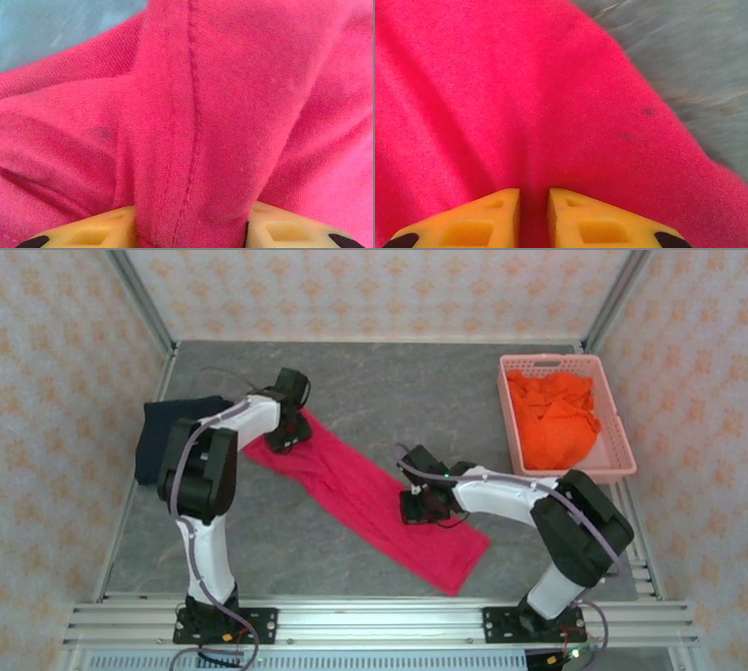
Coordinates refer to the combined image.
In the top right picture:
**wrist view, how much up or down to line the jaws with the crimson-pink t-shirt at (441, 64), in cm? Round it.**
up: 4

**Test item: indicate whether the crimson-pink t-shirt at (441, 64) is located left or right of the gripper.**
left

